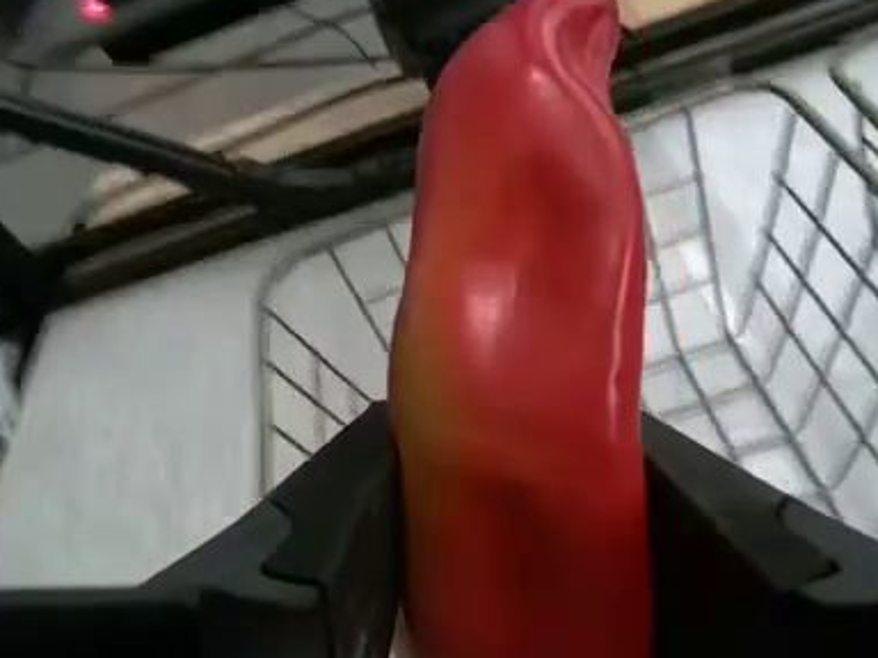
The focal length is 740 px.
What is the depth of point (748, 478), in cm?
7.8
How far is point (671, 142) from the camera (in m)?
0.473
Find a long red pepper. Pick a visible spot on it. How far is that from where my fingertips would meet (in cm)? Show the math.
Where the fingertips would meet: at (500, 438), depth ≈ 10.9 cm
Long red pepper: at (520, 330), depth ≈ 8.5 cm
Ahead = object depth − fingertip depth = 8.5 − 10.9 = -2.4 cm
Right of the fingertips ≈ 0.0 cm
Down from the fingertips ≈ -1.6 cm
Distance = √(ahead² + right² + down²) = √((-2.4)² + 0.0² + (-1.6)²) = 2.9 cm
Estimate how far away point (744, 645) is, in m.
0.065
